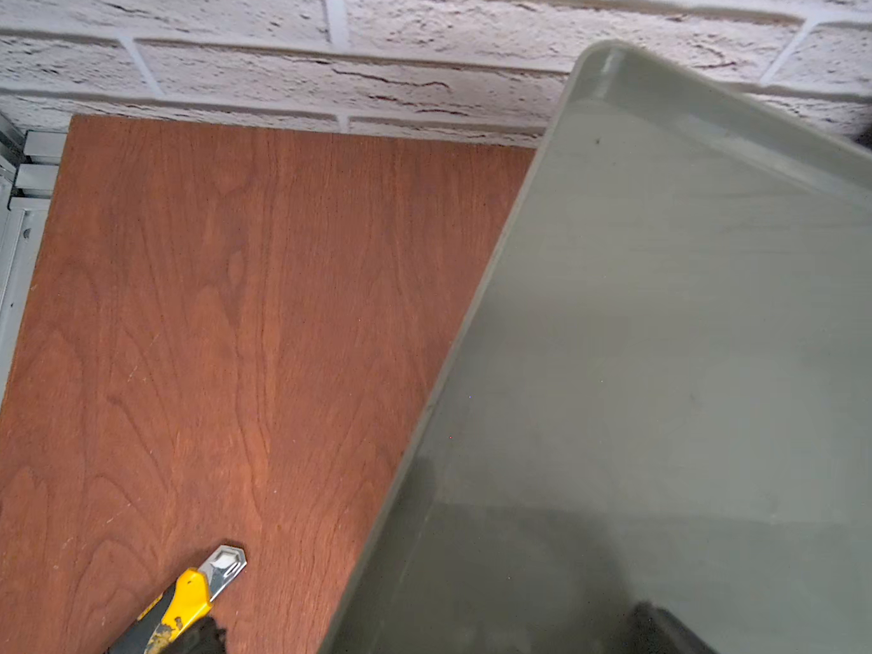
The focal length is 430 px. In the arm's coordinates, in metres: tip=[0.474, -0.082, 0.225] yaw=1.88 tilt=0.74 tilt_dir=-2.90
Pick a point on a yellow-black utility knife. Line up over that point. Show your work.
Yellow-black utility knife: pixel (184, 604)
Going straight down, the gripper lands at: (417, 547)
Error right in the image ≈ -0.146 m
Error up in the image ≈ -0.029 m
Image right, in the arm's axes = (cos(yaw), sin(yaw)) = (cos(1.88), sin(1.88)) = (-0.304, 0.953)
Image up, in the arm's axes = (-sin(yaw), cos(yaw)) = (-0.953, -0.304)
Move = error right · image right + error up · image up = -0.146 · (-0.304, 0.953) + (-0.029) · (-0.953, -0.304) = (0.072, -0.130) m
Target = tip + move = (0.474, -0.082) + (0.072, -0.130) = (0.546, -0.212) m
Length of the move = √(0.072² + (-0.130)²) = 0.149 m
Lined up before the move (within 0.02 m)? 0.149 ≥ 0.02, so no
